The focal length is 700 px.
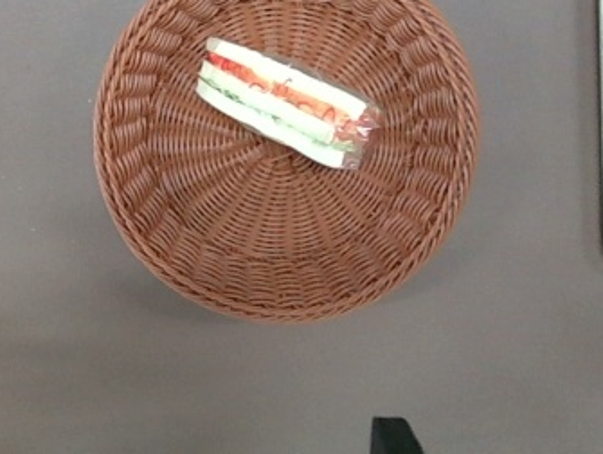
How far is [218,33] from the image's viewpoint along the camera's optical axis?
1.783 feet

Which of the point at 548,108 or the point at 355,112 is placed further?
the point at 548,108

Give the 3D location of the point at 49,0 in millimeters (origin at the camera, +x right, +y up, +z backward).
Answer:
(-203, 183, -539)

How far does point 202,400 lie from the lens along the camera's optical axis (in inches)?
25.24

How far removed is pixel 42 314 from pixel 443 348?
0.361 m

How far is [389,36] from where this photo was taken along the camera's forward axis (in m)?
0.547

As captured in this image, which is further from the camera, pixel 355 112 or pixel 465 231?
pixel 465 231

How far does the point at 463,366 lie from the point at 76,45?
0.437 meters

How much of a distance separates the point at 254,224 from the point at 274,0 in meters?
0.182

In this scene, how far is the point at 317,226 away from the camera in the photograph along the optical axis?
595 millimetres

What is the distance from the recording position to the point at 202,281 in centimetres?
56.8

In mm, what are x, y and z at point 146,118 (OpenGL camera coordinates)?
(-126, 88, -555)

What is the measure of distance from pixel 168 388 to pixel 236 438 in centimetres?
8.1

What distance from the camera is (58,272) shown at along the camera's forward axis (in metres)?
0.600

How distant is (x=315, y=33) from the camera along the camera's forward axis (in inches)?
21.64

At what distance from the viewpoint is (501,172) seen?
60.4 cm

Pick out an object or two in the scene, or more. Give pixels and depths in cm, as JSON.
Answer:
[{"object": "round reddish-brown wicker basket", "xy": [184, 251], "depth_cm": 57.4}, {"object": "sandwich", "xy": [285, 103], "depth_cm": 48.0}]

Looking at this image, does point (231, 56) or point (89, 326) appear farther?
point (89, 326)
